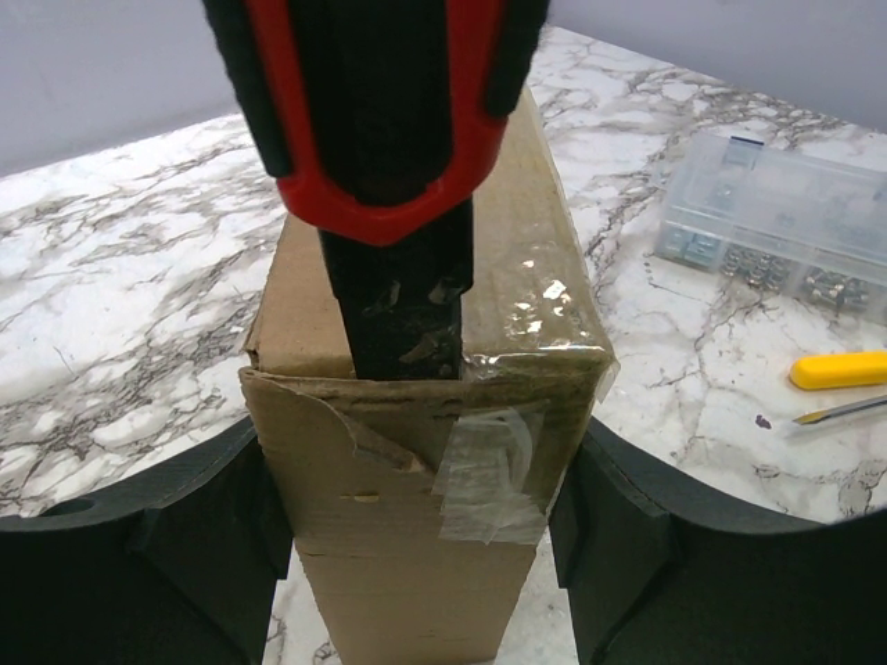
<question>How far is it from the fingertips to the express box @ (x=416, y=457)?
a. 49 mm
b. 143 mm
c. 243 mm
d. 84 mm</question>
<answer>a</answer>
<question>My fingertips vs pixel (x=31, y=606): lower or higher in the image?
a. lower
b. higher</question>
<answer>b</answer>
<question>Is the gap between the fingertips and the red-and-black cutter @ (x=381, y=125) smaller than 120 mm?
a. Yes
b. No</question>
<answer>a</answer>
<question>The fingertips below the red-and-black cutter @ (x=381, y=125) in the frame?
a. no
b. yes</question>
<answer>b</answer>
